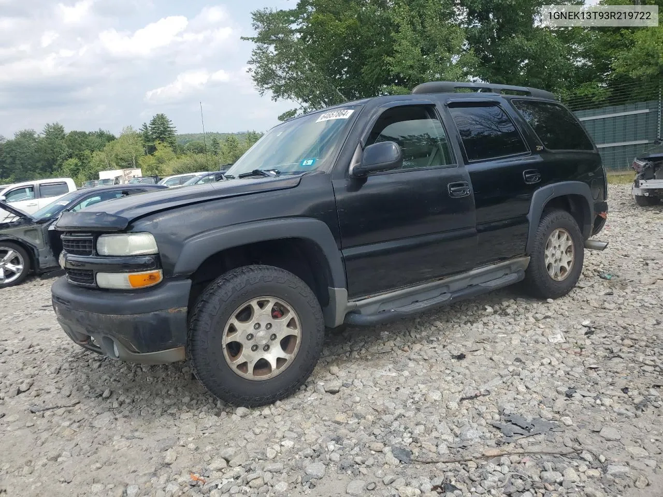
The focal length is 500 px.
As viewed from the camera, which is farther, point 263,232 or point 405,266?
point 405,266

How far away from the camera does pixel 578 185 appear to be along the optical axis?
4.79m

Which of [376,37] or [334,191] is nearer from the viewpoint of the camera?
[334,191]

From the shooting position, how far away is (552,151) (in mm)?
4648

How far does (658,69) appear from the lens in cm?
1656

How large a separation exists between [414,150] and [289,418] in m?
2.10

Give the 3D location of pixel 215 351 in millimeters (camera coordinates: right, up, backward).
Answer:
(-662, -586, -2857)

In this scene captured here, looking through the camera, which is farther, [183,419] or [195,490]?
[183,419]

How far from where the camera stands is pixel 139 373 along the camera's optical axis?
145 inches

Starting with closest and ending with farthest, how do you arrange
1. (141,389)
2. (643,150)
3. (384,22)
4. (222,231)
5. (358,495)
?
(358,495)
(222,231)
(141,389)
(643,150)
(384,22)

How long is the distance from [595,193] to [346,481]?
4053 millimetres

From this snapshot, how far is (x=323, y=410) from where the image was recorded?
3043 millimetres

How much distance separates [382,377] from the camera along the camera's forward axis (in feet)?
11.2

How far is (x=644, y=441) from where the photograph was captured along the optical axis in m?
2.47

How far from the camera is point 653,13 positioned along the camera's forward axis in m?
20.1

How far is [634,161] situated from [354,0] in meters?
22.9

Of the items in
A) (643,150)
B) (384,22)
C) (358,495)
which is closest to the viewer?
(358,495)

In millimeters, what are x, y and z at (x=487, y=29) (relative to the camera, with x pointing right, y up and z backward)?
(6727, 9449, -21609)

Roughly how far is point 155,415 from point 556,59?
907 inches

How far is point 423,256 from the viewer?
364cm

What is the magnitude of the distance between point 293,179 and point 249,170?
862 mm

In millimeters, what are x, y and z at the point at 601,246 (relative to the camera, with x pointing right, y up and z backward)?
(2688, 18, -4992)

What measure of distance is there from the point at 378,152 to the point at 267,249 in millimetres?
970
